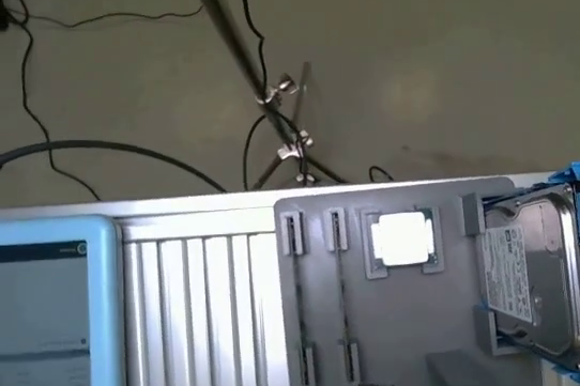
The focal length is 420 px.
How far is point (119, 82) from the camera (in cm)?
122.5
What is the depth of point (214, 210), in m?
0.37
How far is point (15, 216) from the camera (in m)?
0.35
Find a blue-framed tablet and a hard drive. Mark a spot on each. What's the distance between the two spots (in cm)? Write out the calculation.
Blue-framed tablet: pixel (62, 381), depth ~ 33.0 cm
Hard drive: pixel (550, 282), depth ~ 23.2 cm
Gap in the image plane ~ 34.8 cm
Depth gap = 33.0 - 23.2 = 9.8 cm
Total distance = sqrt(gap in the image plane**2 + depth gap**2) = sqrt(34.8**2 + 9.8**2) = 36.2 cm
